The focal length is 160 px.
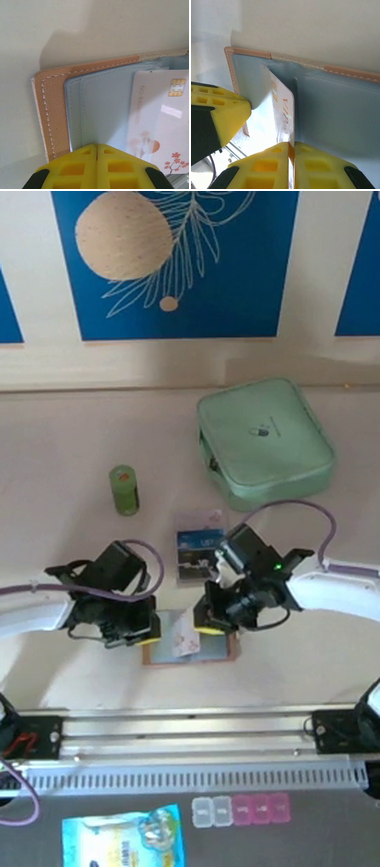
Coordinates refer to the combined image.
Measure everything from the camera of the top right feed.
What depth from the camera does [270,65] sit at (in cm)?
10.9

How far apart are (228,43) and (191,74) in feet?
0.517

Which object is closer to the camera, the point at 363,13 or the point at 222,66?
the point at 363,13

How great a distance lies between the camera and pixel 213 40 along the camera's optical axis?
159 millimetres

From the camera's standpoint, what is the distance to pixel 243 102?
141mm

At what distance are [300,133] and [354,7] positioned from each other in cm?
8.8

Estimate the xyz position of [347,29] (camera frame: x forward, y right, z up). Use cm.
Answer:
(7.0, 2.8, 3.0)

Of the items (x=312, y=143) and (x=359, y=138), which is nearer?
(x=359, y=138)

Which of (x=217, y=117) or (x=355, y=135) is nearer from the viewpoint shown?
(x=355, y=135)

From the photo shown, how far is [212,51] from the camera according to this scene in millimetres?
171

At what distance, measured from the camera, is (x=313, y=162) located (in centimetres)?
7.1

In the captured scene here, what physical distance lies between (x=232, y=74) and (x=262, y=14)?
7.4cm

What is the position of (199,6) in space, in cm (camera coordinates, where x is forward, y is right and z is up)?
(14.9, -8.2, 8.4)

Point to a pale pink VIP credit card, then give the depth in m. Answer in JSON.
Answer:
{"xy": [283, 104], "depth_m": 0.100}

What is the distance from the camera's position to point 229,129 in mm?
127

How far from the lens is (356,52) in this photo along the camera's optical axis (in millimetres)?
72

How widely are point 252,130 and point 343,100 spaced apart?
4.99 inches

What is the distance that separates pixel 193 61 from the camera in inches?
8.86
